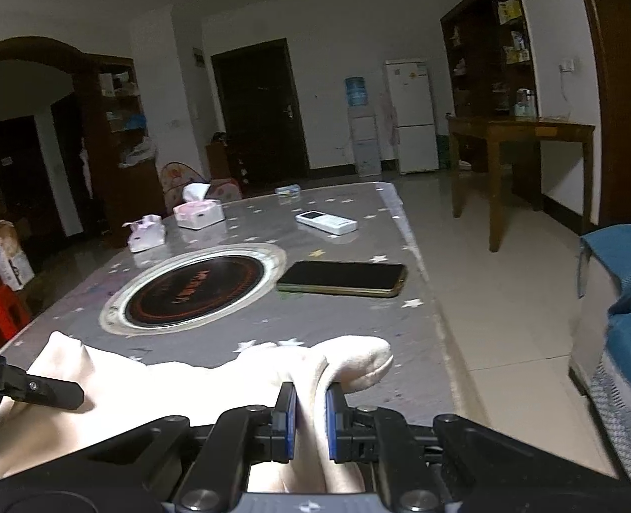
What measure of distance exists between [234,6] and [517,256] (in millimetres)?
4634

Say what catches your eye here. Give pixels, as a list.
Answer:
- garment [169, 380]

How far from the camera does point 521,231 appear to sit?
92.75 inches

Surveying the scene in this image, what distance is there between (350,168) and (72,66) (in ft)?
12.115

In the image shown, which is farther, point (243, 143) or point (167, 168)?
point (243, 143)

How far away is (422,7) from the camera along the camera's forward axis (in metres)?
4.015

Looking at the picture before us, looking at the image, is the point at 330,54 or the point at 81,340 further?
the point at 330,54

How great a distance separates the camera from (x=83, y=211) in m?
4.198

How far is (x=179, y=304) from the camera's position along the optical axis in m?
0.523

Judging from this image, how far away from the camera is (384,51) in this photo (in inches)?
168.97

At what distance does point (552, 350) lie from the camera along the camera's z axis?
1214mm

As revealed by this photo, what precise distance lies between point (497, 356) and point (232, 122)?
452.0 centimetres

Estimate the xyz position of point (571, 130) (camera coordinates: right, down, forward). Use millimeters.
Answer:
(1529, -813, 1765)

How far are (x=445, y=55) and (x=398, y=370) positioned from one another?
509.9 centimetres

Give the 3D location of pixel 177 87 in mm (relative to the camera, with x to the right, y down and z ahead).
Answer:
(-1590, -2030, 3868)

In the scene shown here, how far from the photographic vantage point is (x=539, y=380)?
1091 mm

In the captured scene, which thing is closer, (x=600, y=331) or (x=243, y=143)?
(x=600, y=331)

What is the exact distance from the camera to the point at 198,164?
419.6cm
